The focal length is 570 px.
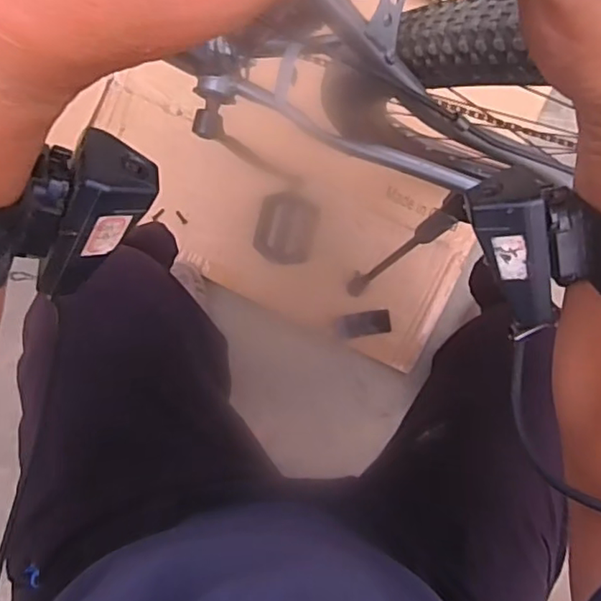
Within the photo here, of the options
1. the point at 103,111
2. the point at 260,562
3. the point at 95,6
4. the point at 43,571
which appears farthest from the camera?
the point at 103,111

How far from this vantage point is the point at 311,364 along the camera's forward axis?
2.853 ft

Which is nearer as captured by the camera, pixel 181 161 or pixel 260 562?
pixel 260 562

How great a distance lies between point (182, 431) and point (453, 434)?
0.216 m

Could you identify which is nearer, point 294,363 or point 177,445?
point 177,445

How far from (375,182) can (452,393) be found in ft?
1.352

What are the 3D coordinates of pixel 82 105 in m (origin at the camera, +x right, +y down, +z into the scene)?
(-0.309, -0.276, 0.816)

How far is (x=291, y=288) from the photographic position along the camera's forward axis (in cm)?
85.9

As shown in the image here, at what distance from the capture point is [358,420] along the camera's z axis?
0.874m

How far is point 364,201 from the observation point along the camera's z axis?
81.0 cm

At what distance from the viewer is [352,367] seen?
0.869 metres

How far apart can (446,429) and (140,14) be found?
15.62 inches

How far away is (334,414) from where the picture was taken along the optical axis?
0.873m

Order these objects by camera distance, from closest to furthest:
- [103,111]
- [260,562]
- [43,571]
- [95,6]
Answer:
[95,6] < [260,562] < [43,571] < [103,111]

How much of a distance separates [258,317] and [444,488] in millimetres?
474

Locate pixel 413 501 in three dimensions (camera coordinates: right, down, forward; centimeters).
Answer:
(9.0, 16.1, 45.7)

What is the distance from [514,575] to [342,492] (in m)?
0.145

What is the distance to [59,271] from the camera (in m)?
0.239

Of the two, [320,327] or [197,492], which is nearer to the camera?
[197,492]

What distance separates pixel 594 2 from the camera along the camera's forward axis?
0.158m

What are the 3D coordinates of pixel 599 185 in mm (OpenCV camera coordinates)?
(122, -47, 231)

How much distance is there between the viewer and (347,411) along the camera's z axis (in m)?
0.874

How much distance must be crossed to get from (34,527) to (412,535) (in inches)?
11.41
